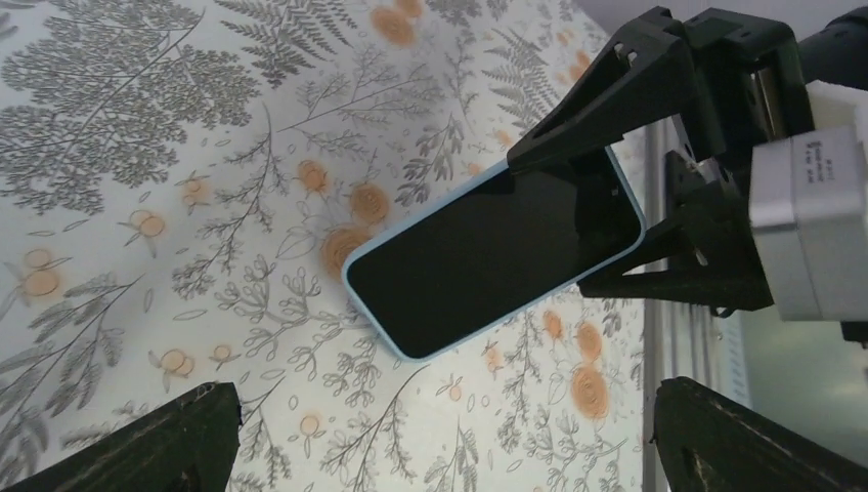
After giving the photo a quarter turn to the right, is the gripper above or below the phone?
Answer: Above.
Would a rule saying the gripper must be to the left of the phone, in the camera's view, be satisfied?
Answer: Yes.
